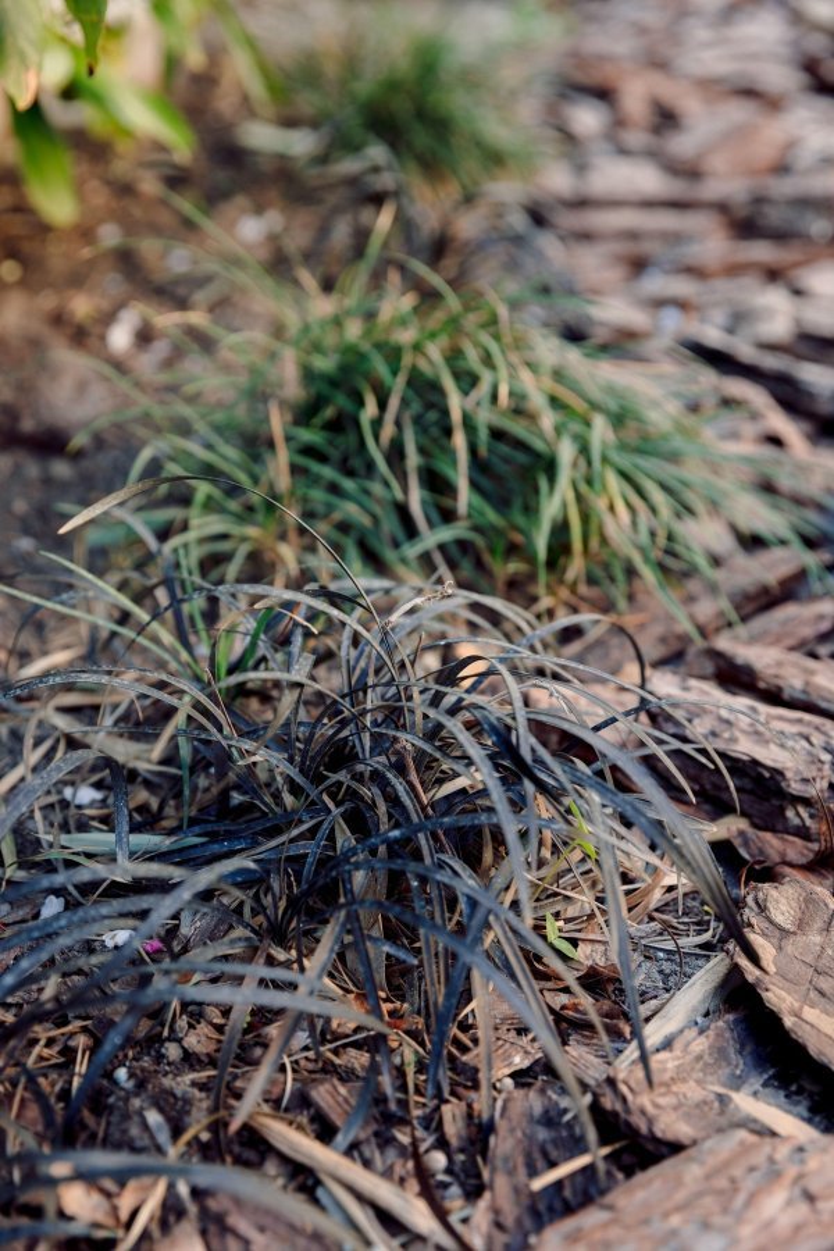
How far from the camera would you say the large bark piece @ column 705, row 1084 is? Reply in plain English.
Estimated at 44.9 cm.
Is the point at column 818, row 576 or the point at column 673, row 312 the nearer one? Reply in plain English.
Pretty sure it's the point at column 818, row 576.
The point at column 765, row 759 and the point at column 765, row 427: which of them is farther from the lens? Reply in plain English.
The point at column 765, row 427 is further.
